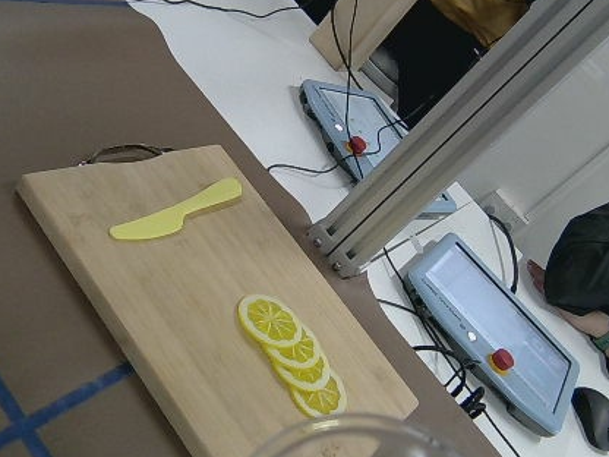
### What's the distance from my viewpoint to the spot at (122, 246) (centimeters)? Just the number.
53.4

### What's the distance from my viewpoint to the spot at (119, 292) (centimeters)? Just the number.
50.4

### What's the distance from my viewpoint to the spot at (593, 32) (centimeters)? Just the number.
53.4

### What's the distance from my viewpoint to the spot at (176, 0) (centimeters)? Just the number.
113.2

